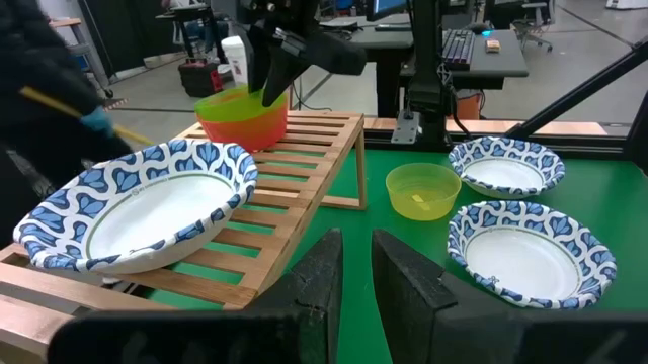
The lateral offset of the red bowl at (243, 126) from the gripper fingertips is 106 millimetres to the left.
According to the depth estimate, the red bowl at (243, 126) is 375 millimetres from the camera.
